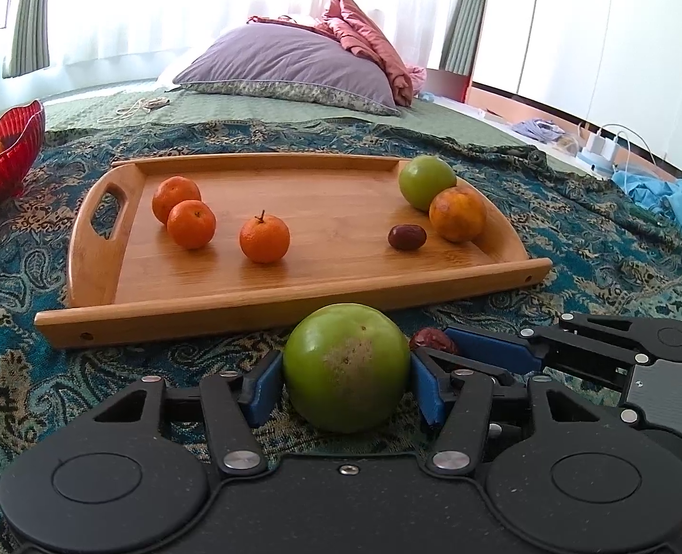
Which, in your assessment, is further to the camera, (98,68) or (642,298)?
(98,68)

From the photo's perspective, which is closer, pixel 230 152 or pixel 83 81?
pixel 230 152

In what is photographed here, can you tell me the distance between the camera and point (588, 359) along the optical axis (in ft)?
0.442

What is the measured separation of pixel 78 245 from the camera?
0.182 meters

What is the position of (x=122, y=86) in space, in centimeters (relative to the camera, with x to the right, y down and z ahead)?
(-89.7, -76.8, 110.0)

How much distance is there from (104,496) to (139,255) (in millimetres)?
217

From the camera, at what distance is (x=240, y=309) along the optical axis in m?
0.182

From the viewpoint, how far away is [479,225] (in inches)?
11.28

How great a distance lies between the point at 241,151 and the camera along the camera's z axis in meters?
0.455

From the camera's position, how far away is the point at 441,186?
0.328 m

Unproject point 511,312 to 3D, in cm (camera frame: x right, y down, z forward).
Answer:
(12.9, 2.8, 24.8)

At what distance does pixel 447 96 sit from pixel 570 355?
2.020 meters

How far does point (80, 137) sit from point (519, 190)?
0.774 metres

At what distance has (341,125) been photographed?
664 millimetres

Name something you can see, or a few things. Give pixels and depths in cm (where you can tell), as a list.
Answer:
- tray [303, 299]: 19.3 cm
- green apple [347, 367]: 12.5 cm
- patterned blanket [613, 237]

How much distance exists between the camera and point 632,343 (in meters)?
0.129

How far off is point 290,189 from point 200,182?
9.4 cm
